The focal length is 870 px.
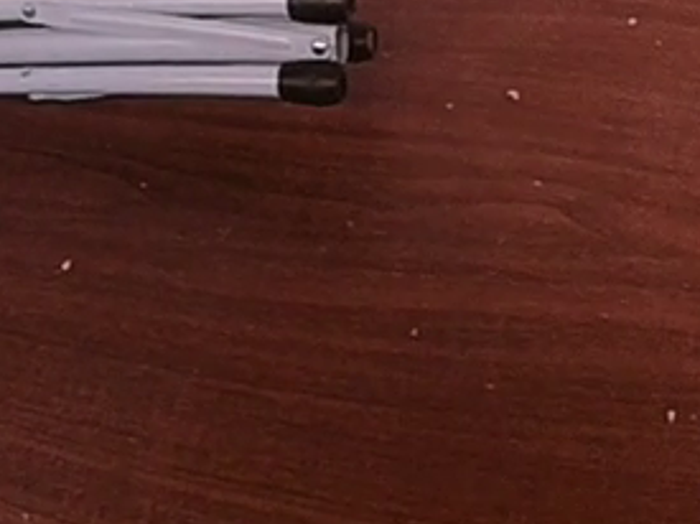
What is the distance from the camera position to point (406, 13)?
0.448m

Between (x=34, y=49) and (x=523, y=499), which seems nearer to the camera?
(x=523, y=499)

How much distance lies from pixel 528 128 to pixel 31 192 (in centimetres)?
24.2

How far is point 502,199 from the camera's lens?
37.5 cm

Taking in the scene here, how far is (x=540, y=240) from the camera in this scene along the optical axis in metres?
0.362

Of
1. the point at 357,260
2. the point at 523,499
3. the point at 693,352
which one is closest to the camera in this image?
the point at 523,499

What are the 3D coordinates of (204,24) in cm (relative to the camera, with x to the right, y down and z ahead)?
(-6.1, -10.3, 35.8)

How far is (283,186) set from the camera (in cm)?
39.0

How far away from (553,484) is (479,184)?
139mm

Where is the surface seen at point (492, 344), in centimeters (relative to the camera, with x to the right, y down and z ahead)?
(5.6, 3.2, 33.7)

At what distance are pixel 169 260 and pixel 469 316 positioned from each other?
13.2 cm

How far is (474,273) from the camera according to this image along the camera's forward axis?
0.356 meters

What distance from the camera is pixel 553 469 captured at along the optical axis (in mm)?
307

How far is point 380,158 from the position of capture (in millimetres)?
394

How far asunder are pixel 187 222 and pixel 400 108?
4.55 inches

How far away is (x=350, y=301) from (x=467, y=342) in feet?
0.168

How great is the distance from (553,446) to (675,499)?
0.167 feet

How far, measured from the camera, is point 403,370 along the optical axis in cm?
33.5

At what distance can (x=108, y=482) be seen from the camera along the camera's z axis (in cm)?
31.8

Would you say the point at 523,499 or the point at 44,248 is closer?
the point at 523,499

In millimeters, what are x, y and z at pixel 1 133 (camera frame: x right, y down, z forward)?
(-185, -70, 431)

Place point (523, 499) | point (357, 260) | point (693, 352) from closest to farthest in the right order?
point (523, 499) → point (693, 352) → point (357, 260)

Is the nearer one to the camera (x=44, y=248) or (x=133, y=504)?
(x=133, y=504)
